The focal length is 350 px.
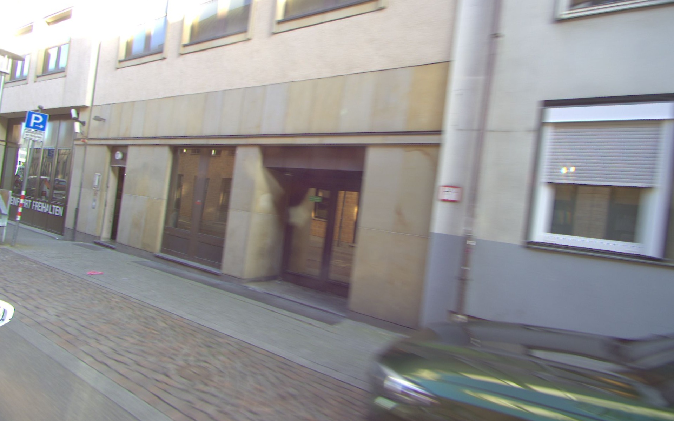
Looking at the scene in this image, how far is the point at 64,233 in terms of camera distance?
467 inches

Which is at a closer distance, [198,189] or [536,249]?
[536,249]

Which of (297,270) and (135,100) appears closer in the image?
(297,270)

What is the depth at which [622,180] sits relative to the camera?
3.84m

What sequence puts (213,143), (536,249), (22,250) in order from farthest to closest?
(22,250) → (213,143) → (536,249)

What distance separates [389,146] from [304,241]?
374 cm

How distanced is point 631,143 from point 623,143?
2.4 inches

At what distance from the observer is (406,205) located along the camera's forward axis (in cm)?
513

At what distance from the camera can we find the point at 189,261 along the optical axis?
25.5 feet

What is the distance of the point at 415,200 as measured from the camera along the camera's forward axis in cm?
506

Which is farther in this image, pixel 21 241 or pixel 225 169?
pixel 21 241

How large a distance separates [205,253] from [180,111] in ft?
11.0

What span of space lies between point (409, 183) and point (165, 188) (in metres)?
6.18

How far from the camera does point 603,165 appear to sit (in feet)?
13.0

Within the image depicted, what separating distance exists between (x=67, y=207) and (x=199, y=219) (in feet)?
24.4

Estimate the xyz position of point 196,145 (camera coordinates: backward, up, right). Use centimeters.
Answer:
(-776, 162, -318)

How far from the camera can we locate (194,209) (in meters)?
8.36

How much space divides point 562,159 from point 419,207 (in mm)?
1829

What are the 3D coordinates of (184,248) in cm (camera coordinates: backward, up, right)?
(-797, -64, -355)

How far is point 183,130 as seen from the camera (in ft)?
26.5

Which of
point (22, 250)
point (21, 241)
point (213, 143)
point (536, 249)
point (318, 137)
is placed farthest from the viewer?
point (21, 241)

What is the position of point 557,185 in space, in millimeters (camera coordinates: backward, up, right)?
(-4275, 411, 2705)

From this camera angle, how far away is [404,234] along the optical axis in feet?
16.8
